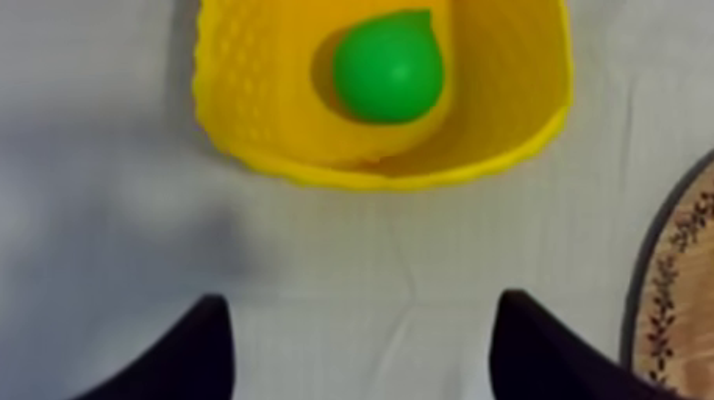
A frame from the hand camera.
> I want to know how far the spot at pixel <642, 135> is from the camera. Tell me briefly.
The camera is 16.2 in from the spot at pixel <642, 135>.
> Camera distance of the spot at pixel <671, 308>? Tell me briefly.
Roughly 15.3 in.
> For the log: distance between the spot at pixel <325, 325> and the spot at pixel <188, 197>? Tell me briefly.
approx 4.9 in
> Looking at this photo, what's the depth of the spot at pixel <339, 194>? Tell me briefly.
It's about 15.7 in away.
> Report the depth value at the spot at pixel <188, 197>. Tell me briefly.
The depth is 15.6 in.
